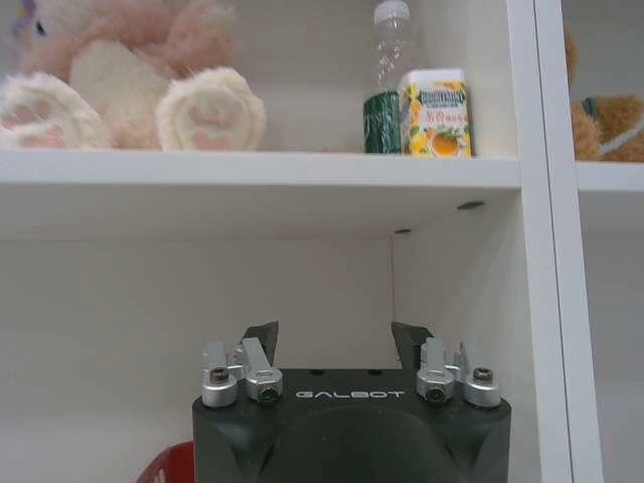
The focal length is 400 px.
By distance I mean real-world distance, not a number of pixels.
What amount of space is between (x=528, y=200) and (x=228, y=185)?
0.173 m

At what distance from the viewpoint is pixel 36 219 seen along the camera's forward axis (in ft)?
0.946

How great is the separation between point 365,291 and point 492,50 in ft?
0.908

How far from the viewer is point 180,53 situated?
34.1 cm

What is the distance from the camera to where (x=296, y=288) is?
445 mm

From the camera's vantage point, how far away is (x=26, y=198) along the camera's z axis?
0.224 meters

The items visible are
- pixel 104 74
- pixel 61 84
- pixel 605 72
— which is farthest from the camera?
pixel 605 72

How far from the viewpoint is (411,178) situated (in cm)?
21.9

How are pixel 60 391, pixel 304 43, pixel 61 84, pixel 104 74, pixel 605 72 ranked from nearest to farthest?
pixel 61 84 < pixel 104 74 < pixel 60 391 < pixel 304 43 < pixel 605 72

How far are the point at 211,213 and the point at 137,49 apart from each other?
188mm

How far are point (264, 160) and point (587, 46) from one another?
0.560 meters

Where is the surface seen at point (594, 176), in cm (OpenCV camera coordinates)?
(16.9, -4.2, 23.9)

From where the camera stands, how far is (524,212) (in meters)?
0.230

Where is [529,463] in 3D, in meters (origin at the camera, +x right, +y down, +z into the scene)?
(0.122, 0.126, 0.226)

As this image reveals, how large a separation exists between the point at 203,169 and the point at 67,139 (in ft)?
0.355

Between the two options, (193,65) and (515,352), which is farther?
(193,65)

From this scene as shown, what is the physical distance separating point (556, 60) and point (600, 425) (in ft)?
1.510

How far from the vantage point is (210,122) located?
24.5 centimetres

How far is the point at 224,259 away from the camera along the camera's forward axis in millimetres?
436

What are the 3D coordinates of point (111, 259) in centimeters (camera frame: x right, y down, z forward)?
(-22.2, 1.5, 41.8)

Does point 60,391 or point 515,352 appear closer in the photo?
point 515,352

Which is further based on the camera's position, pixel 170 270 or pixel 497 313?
pixel 170 270

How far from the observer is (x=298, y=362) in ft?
1.438
